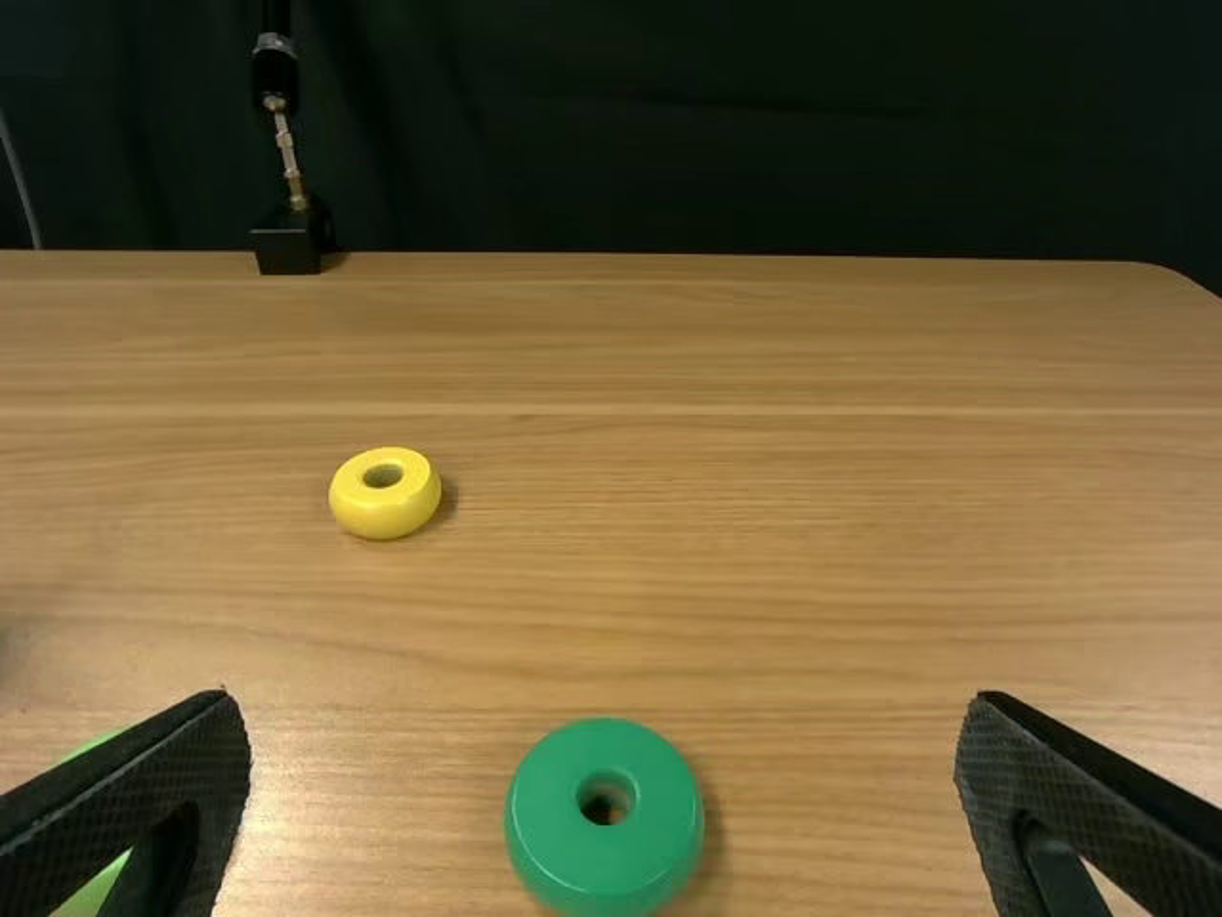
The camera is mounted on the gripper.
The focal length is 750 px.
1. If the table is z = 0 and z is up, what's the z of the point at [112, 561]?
0.0 inches
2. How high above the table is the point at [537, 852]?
0.8 inches
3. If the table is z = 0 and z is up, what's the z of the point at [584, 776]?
0.8 inches
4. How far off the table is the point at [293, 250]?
0.7 inches
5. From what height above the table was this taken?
9.0 inches
